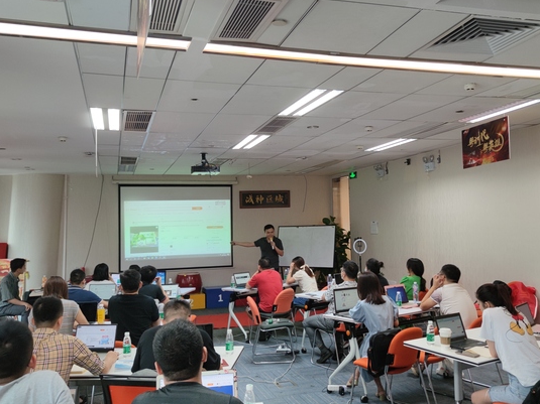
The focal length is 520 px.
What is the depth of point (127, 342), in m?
3.926
